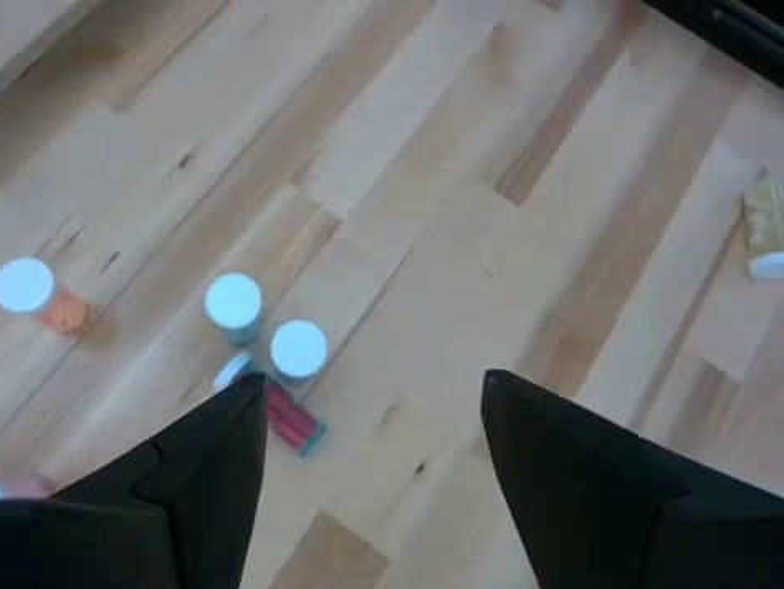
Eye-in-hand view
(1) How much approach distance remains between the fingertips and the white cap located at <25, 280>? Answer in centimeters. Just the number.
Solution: 13.7
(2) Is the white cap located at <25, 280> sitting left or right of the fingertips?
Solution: left
